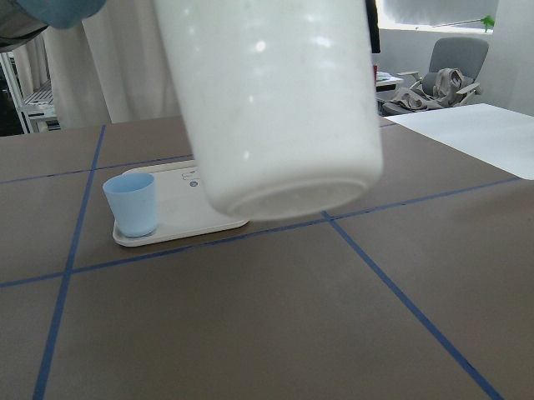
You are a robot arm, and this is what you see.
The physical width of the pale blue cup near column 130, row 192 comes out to 65 mm.
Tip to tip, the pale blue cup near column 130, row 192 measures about 101 mm.
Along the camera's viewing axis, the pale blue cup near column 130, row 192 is 561 mm out.
